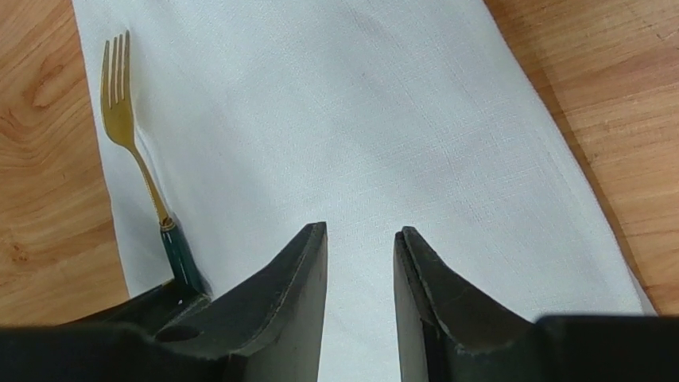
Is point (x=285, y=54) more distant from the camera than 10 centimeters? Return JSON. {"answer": true}
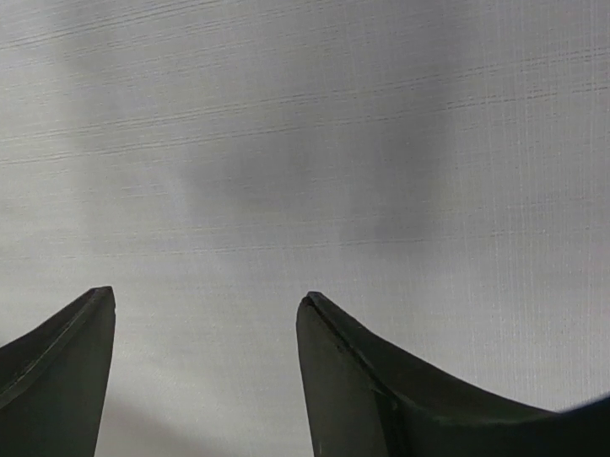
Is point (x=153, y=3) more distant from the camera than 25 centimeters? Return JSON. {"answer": false}
